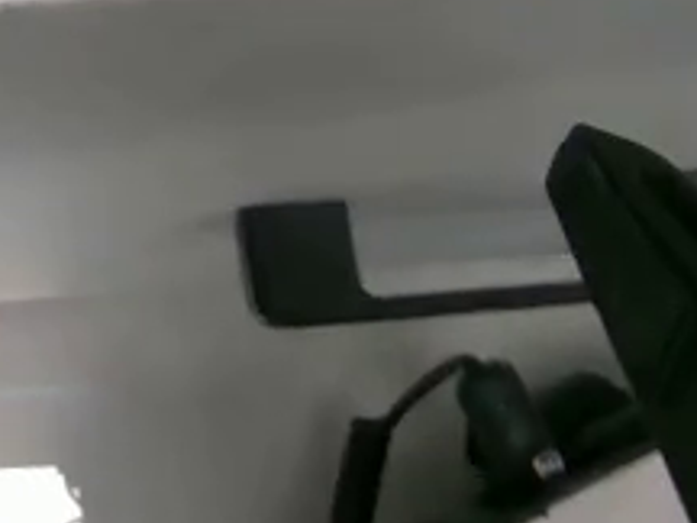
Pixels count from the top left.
Please estimate how far the point at [66, 514] lies from the point at [682, 295]. (in millimeters) Digits only.
206
Next, the distance between the point at [304, 514] and the point at [308, 514]. (in millimeters) Digits only.
1
Relative to the camera, is the point at [137, 521] nearer than the point at [682, 295]? (yes/no)
no
I'd like the distance from the camera to the point at [553, 111]. (in millimeters) Digits only.
168
In this picture, how far from the camera is the point at [308, 514] in millimeters? Digits only.
292
